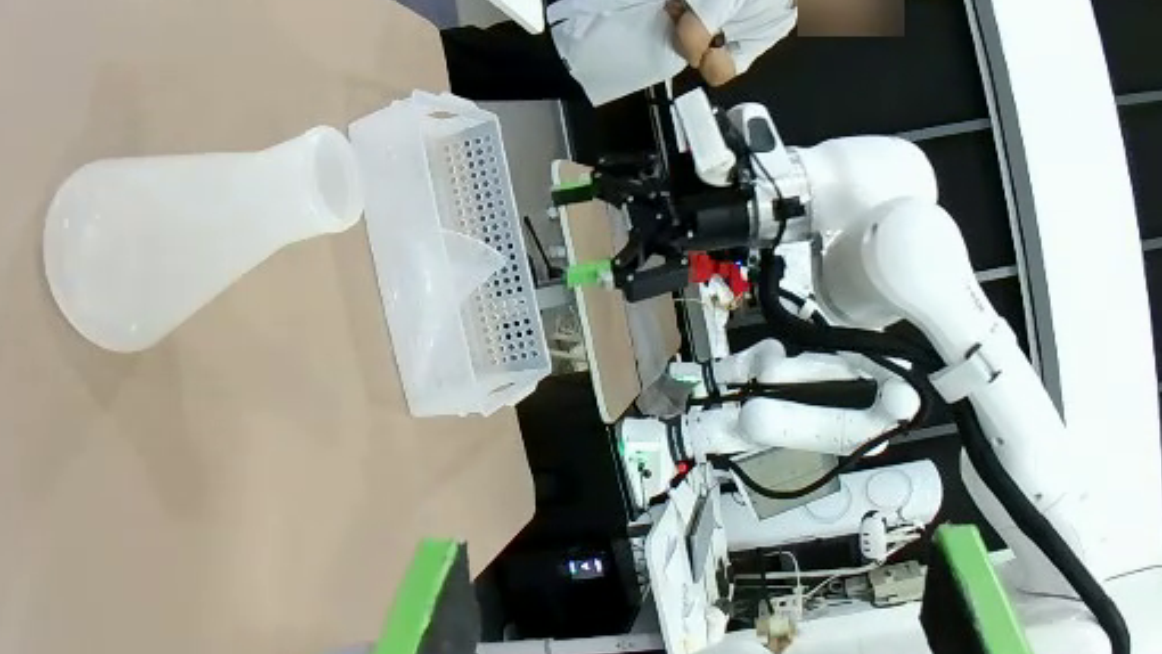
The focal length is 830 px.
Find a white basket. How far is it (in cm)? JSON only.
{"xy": [491, 308], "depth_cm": 87.8}
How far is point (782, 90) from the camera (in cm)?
463.7
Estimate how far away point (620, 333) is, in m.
2.048
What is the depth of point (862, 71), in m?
4.568
